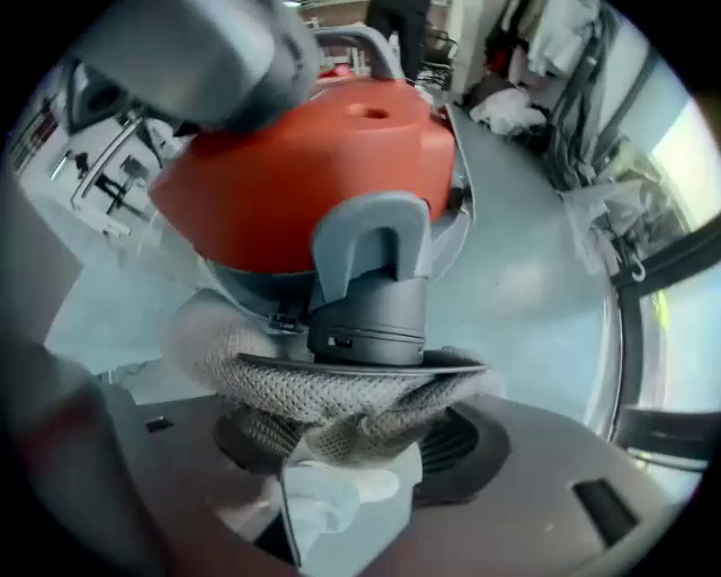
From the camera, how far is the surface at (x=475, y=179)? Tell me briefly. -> Approximately 62.2 cm.
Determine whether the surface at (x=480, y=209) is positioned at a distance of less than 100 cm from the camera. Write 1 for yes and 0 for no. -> 1
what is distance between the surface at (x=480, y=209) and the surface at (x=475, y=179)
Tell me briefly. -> Roughly 19.1 cm in a straight line.
